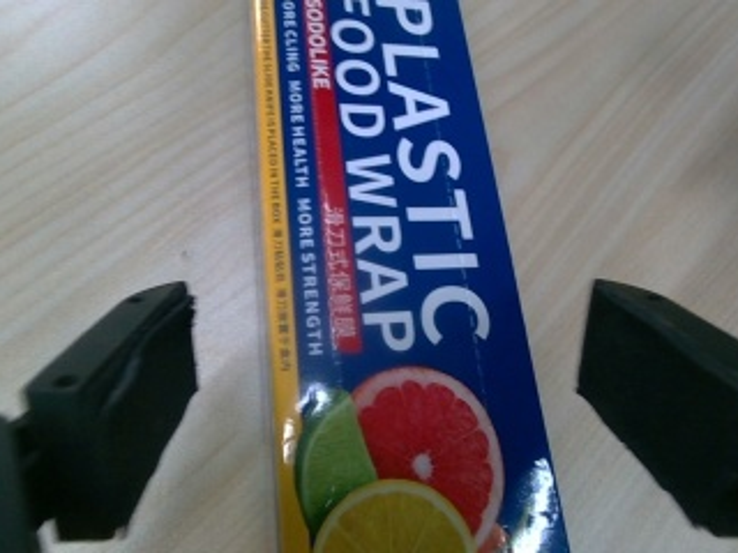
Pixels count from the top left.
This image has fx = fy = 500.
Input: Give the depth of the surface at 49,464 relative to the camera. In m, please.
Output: roughly 0.063 m
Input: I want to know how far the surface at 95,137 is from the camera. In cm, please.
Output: roughly 15.0 cm
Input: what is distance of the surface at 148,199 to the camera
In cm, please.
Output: roughly 14.7 cm
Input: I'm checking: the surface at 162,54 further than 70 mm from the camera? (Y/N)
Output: Y
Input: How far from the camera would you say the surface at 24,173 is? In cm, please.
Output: roughly 14.2 cm
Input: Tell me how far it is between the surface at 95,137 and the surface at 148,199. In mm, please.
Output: roughly 27 mm
